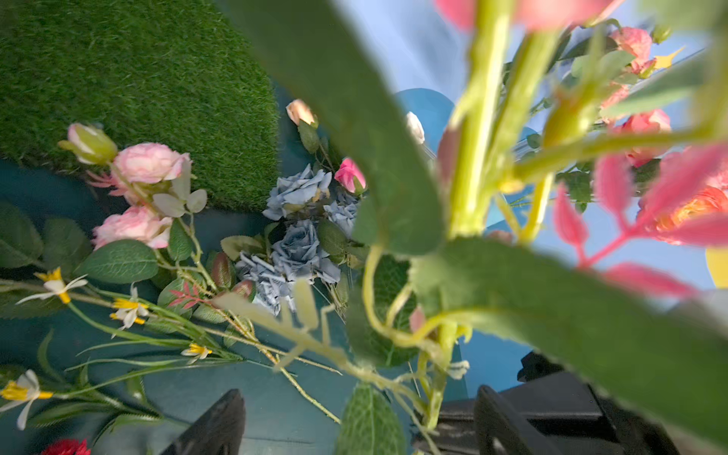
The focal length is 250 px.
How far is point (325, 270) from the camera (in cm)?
33.9
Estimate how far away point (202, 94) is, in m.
0.332
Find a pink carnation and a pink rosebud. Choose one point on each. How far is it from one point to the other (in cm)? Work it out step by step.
Pink carnation: pixel (148, 163), depth ≈ 22.5 cm
Pink rosebud: pixel (137, 225), depth ≈ 22.3 cm
Offset in the image plane ≈ 5.1 cm
Depth offset = 22.5 − 22.3 = 0.2 cm
Distance = √(offset in the image plane² + depth offset²) = √(5.1² + 0.2²) = 5.1 cm
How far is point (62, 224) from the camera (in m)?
0.209
